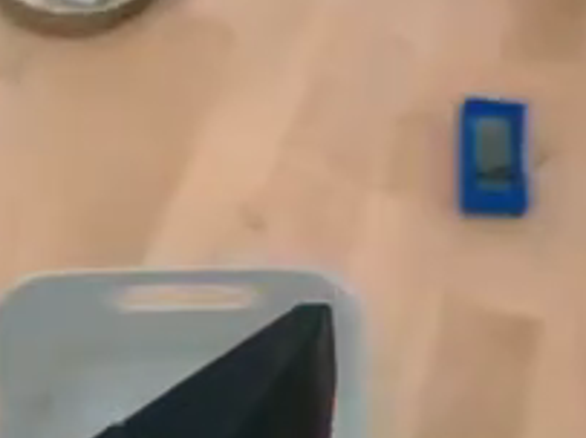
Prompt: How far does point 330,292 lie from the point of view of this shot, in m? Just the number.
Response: 0.367

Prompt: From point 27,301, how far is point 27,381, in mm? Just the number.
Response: 46

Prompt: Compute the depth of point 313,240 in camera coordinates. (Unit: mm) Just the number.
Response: 464

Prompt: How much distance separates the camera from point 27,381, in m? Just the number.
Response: 0.396

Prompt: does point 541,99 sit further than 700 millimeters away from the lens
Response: No

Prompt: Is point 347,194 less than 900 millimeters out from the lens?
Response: Yes

